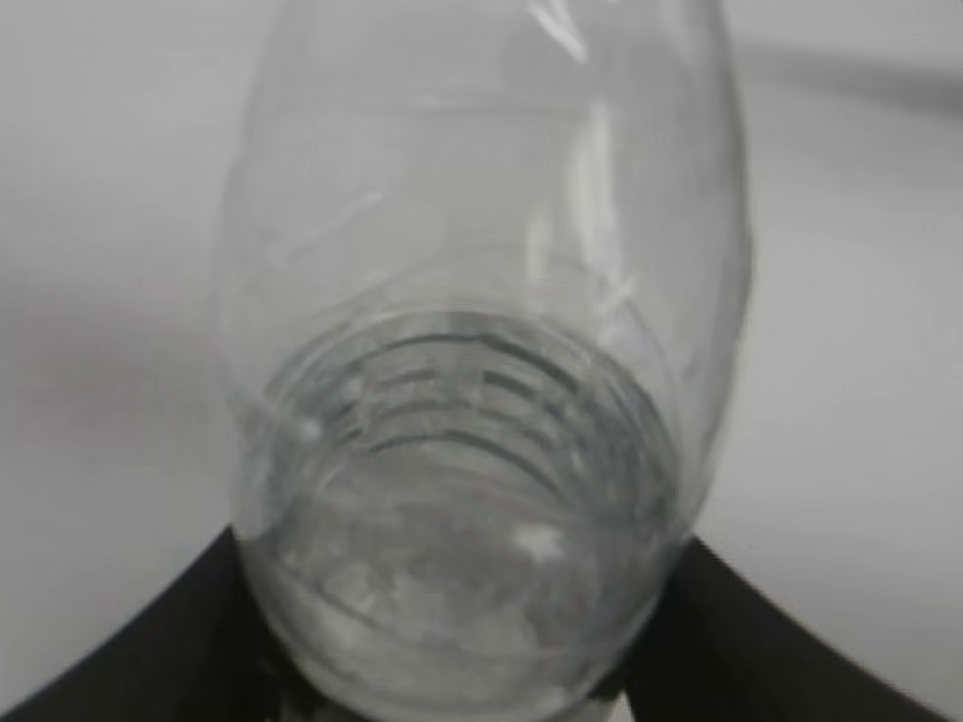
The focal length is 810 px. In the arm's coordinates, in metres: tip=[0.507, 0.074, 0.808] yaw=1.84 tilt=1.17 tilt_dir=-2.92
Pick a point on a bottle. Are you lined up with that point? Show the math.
Bottle: at (531, 280)
Where the gripper would land if lowered vertically: (412, 705)
Offset right in the picture ≈ 0.032 m
Offset up in the picture ≈ 0.131 m
Picture right, in the arm's axes = (cos(yaw), sin(yaw)) = (cos(1.84), sin(1.84)) = (-0.266, 0.964)
Picture up, in the arm's axes = (-sin(yaw), cos(yaw)) = (-0.964, -0.266)
Move = offset right × picture right + offset up × picture up = 0.032 × (-0.266, 0.964) + 0.131 × (-0.964, -0.266) = (-0.135, -0.004) m
Target = tip + move = (0.507, 0.074) + (-0.135, -0.004) = (0.372, 0.070) m
Length of the move = √((-0.135)² + (-0.004)²) = 0.135 m
Lined up (within 0.02 m)? 0.135 ≥ 0.02, so no
